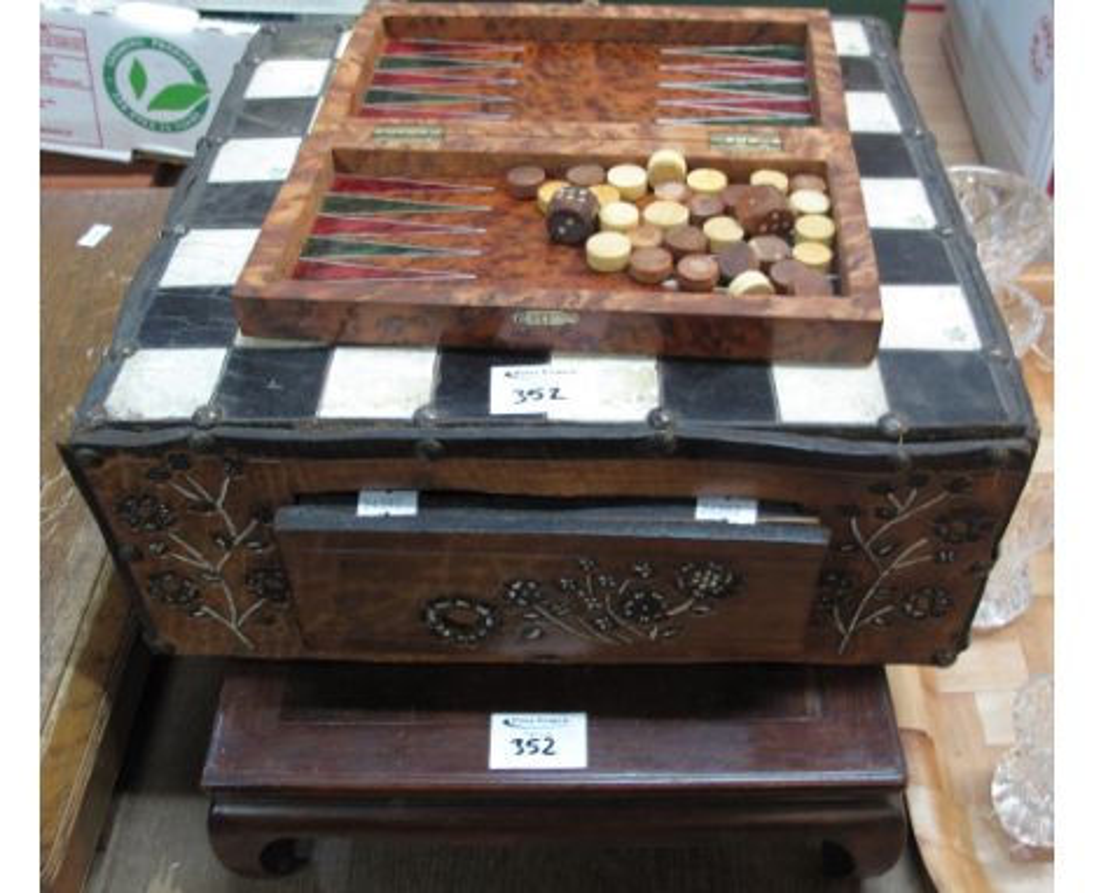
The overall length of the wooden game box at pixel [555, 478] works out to 44.0 cm.
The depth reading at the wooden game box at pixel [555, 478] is 81.1 cm.
